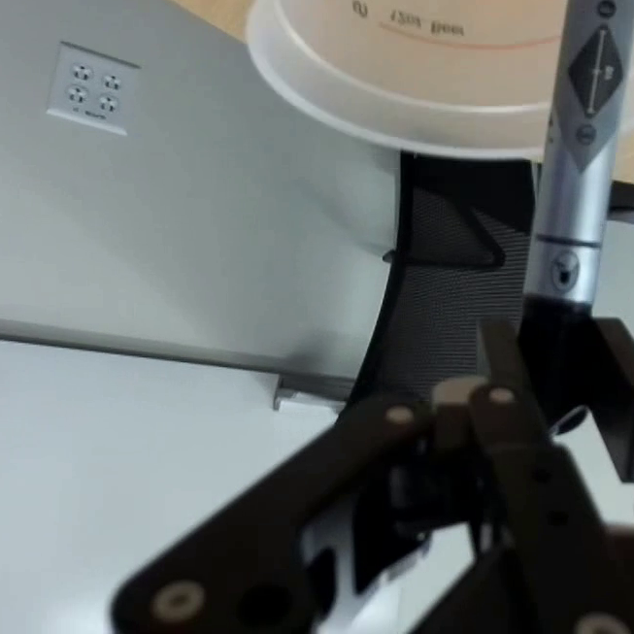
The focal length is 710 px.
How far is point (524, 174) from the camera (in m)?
1.12
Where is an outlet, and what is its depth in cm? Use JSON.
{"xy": [91, 79], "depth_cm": 113.9}
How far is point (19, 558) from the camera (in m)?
1.02
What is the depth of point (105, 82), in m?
1.15
